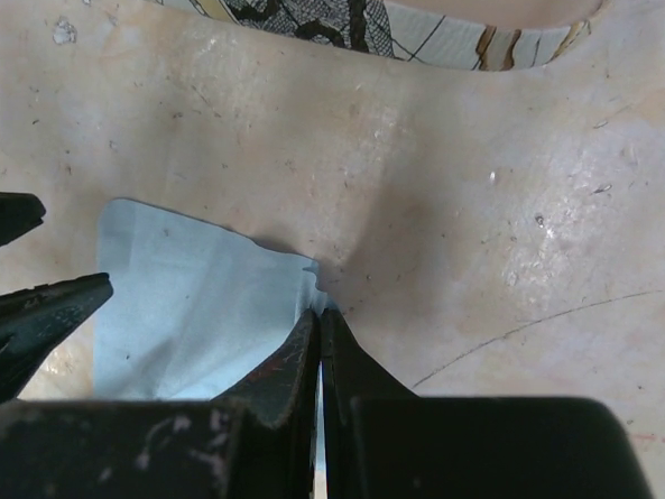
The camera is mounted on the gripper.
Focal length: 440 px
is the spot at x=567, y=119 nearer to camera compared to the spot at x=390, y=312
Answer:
Yes.
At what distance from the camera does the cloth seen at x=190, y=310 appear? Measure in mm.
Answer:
Approx. 165 mm.
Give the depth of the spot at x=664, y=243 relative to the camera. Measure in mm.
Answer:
Approx. 119 mm.
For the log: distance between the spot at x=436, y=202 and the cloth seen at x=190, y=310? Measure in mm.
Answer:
Approx. 98 mm.
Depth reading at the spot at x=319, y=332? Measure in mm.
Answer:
Approx. 123 mm.
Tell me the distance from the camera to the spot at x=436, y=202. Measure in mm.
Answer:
Approx. 132 mm.
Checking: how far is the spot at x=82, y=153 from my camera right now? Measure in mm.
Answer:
Approx. 158 mm.
